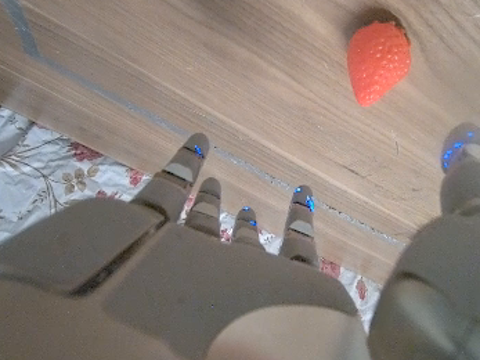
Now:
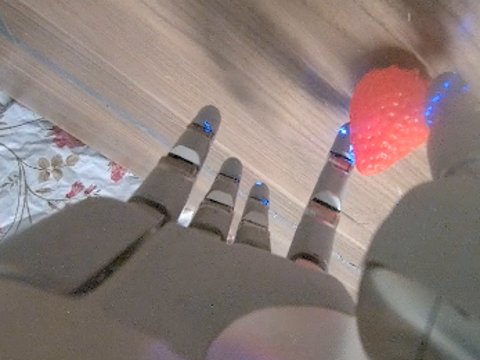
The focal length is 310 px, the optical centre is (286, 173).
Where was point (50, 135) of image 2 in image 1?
[69, 151]
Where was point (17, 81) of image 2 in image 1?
[37, 100]
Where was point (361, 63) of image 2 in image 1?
[351, 23]
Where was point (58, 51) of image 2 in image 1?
[87, 64]
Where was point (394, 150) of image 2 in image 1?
[384, 82]
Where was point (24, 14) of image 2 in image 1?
[59, 35]
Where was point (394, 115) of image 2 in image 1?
[380, 56]
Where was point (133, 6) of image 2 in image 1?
[162, 10]
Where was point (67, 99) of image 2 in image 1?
[89, 110]
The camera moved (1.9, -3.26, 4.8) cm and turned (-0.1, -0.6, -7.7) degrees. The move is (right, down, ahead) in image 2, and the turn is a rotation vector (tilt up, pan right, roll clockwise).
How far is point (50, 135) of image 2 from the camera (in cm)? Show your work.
In image 1: (69, 151)
Lens distortion: small
Without the rotation = (69, 151) rotated by (0.1, 0.6, 7.7) degrees = (79, 122)
Shift in x = 79 - 50 = 29 px
Pixels from centre = 79 - 286 = -207 px
Depth = (focal length · move right - pixels from centre · move ahead) / shift = (310 · 1.9 - (-207) · 4.8) / 29 = (589 - (-993.6)) / 29 = 1582.6 / 29 = 54.6 cm
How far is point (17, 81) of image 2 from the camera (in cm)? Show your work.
In image 1: (37, 100)
Lens distortion: small, but non-square pixels can throw off triangulation
Depth by eye ≈ 42.6 cm
